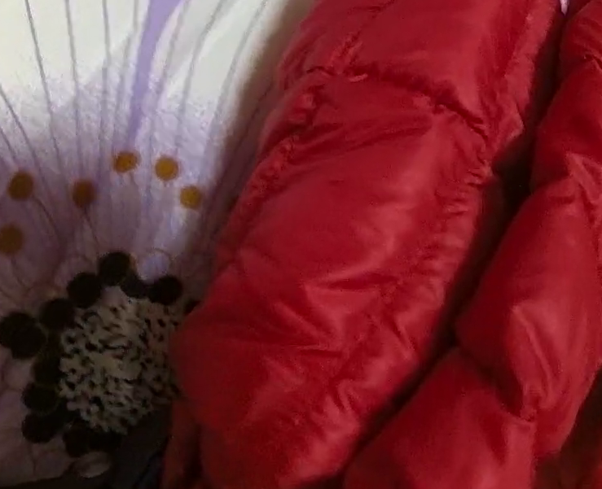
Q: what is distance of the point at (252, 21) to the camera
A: Roughly 14.7 cm.
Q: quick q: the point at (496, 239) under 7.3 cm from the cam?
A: No.
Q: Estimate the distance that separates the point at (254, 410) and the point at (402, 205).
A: Roughly 4.4 cm.
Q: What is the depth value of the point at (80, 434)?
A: Roughly 10.3 cm.
